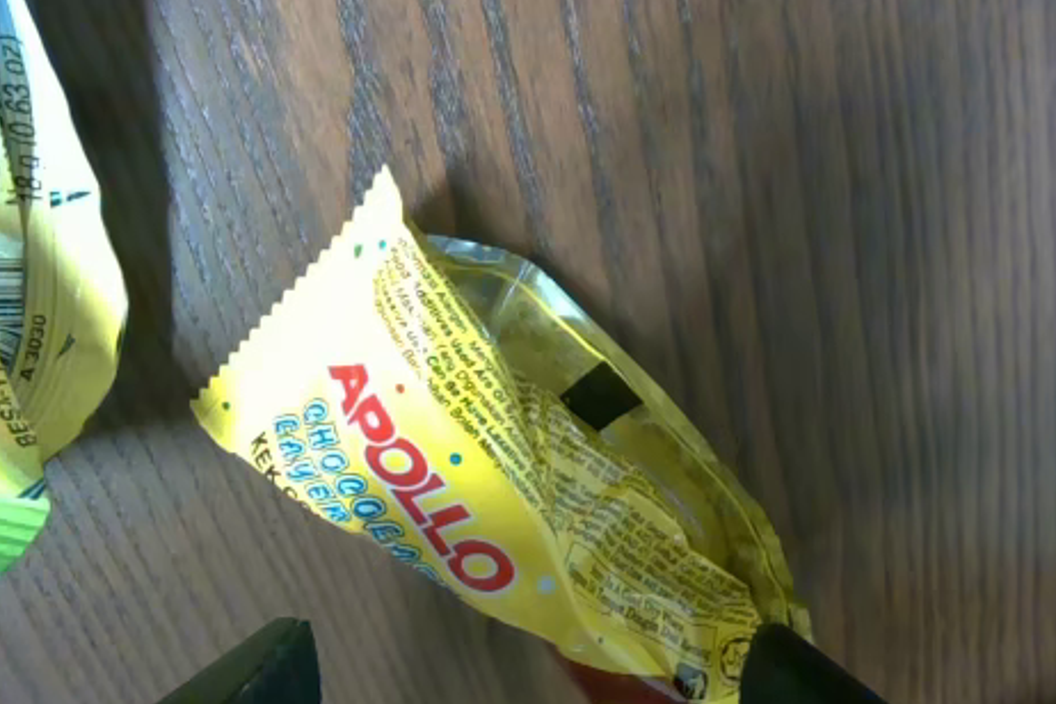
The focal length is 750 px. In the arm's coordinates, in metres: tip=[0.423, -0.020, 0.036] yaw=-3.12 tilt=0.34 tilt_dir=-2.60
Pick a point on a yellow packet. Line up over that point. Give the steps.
Yellow packet: at (430, 398)
Going straight down, the gripper lands at: (502, 628)
Offset right in the image ≈ -0.008 m
Offset up in the image ≈ 0.033 m
Image right, in the arm's axes = (cos(yaw), sin(yaw)) = (cos(-3.12), sin(-3.12)) = (-1.000, -0.022)
Image up, in the arm's axes = (-sin(yaw), cos(yaw)) = (0.022, -1.000)
Move = offset right × image right + offset up × image up = -0.008 × (-1.000, -0.022) + 0.033 × (0.022, -1.000) = (0.009, -0.033) m
Target = tip + move = (0.423, -0.020) + (0.009, -0.033) = (0.432, -0.053) m
Distance to move = √(0.009² + (-0.033)²) = 0.034 m
Already lined up (within 0.02 m)? 0.034 ≥ 0.02, so no
